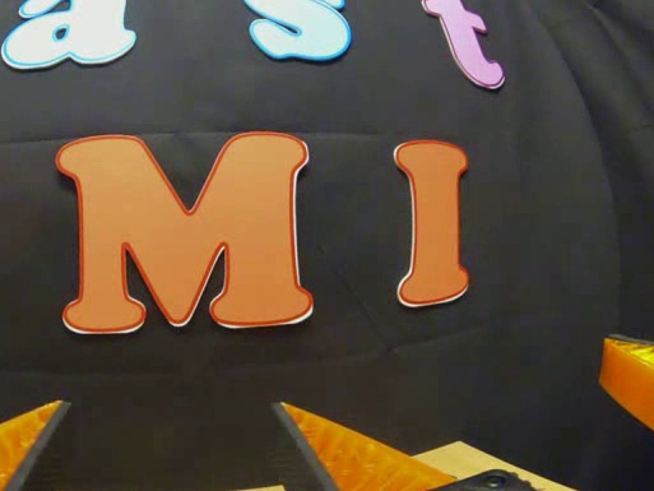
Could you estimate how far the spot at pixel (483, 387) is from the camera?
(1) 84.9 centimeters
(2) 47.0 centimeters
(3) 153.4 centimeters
(1)
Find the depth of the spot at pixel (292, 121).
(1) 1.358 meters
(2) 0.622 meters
(2)
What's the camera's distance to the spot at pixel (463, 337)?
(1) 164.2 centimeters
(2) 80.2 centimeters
(2)
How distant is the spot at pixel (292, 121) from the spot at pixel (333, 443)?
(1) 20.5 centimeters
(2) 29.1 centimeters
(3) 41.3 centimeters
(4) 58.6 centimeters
(4)
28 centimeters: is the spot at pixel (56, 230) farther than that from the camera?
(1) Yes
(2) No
(1)
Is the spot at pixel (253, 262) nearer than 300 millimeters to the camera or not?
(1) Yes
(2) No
(2)
